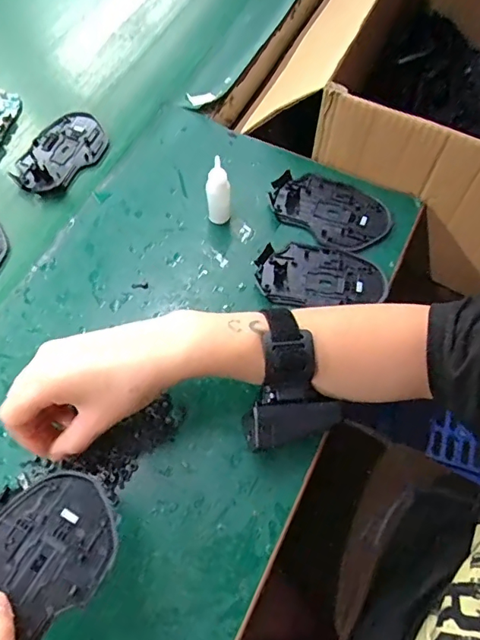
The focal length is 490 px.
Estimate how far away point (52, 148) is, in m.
0.515
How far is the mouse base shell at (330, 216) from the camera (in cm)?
48.0
